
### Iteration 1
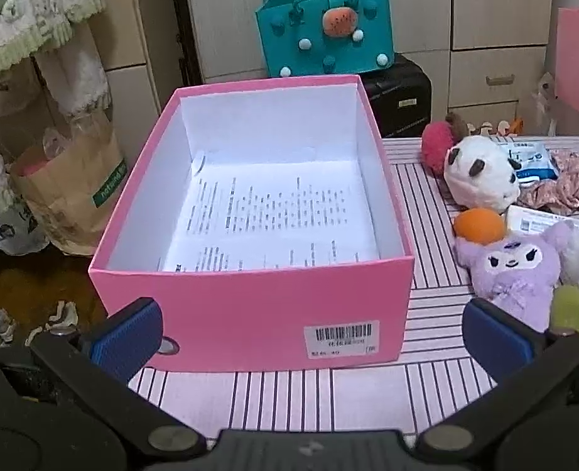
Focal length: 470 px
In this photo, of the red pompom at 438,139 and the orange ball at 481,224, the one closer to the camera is the orange ball.

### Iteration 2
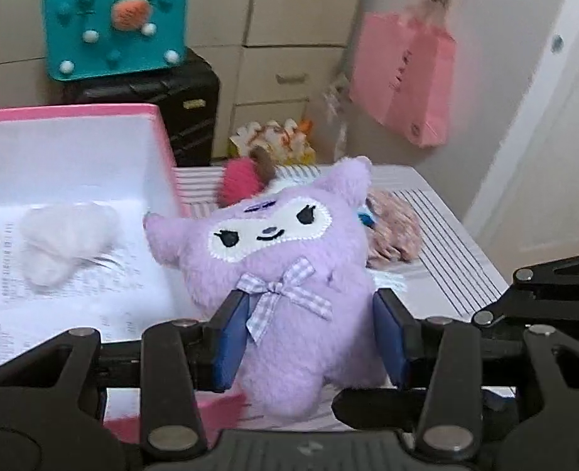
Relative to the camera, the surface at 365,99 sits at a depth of 119.8 cm.

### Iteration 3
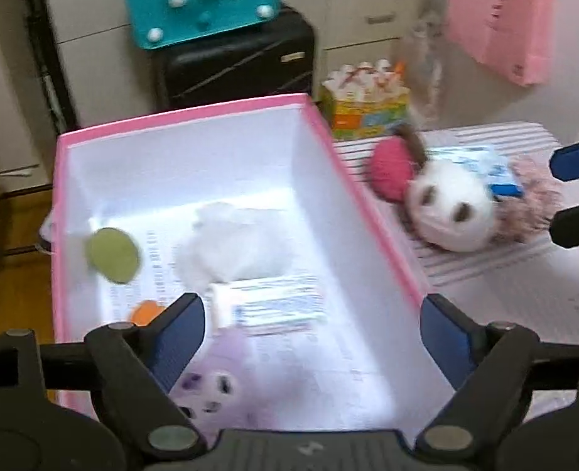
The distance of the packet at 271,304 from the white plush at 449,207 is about 16.5 cm.
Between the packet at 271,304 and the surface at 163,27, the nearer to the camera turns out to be the packet at 271,304.
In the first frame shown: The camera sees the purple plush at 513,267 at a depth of 34.4 cm.
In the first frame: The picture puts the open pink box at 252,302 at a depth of 28.8 cm.
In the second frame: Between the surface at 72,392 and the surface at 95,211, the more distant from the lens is the surface at 95,211.
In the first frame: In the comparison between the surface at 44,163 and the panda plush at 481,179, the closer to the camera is the panda plush at 481,179.
